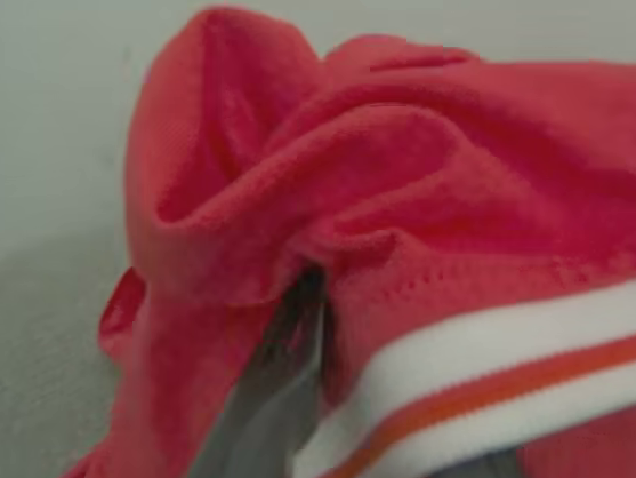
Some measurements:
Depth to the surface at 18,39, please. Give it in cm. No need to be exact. 41 centimeters, roughly.
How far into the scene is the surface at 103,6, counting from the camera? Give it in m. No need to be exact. Depth: 0.42 meters.
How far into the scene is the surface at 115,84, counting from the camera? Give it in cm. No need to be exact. I'd estimate 46 centimeters.
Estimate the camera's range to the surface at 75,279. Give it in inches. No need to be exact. The depth is 10 inches.
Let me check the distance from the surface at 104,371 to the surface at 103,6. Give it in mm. Approximately 318 millimeters.
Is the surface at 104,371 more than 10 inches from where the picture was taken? Nope.
